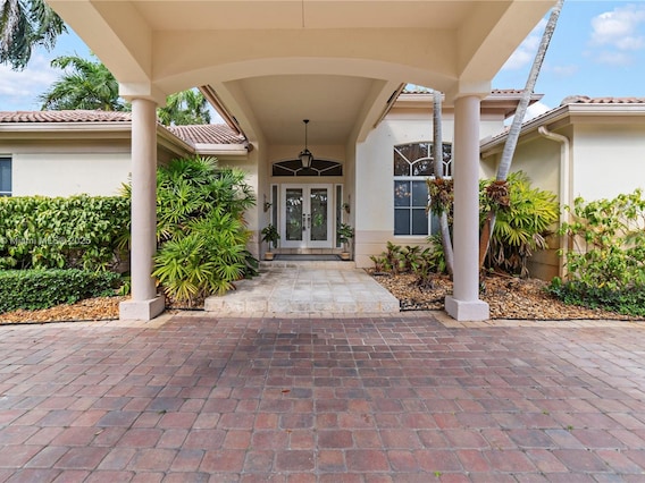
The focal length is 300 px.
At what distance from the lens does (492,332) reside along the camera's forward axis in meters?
3.73

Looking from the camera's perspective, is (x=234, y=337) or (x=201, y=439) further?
(x=234, y=337)

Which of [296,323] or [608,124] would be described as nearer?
[296,323]

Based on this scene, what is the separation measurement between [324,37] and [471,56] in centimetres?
178

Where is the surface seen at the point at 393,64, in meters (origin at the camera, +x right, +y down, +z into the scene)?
(0.89, -2.25, 3.91)

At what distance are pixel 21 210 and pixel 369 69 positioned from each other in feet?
18.4

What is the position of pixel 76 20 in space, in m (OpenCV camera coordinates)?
(-2.50, -2.24, 2.97)

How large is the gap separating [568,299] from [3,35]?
1836cm

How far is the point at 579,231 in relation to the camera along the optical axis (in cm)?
528

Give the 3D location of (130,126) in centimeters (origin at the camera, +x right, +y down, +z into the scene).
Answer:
(-365, -218, 559)

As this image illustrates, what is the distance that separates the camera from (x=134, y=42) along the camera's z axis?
349cm

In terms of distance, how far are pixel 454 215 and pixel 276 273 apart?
12.3 feet

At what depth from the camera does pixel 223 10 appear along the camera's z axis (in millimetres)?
3488

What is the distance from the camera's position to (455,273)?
4315 mm

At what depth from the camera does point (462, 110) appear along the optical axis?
421cm

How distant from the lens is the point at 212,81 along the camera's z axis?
4.18 metres

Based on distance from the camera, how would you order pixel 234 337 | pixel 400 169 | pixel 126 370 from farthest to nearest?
pixel 400 169 → pixel 234 337 → pixel 126 370

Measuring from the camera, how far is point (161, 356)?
9.62ft

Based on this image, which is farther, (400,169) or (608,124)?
(400,169)

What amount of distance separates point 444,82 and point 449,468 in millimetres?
4267

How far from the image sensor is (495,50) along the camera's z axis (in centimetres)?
356

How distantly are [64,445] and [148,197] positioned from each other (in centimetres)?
308

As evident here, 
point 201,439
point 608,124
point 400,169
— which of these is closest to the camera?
point 201,439
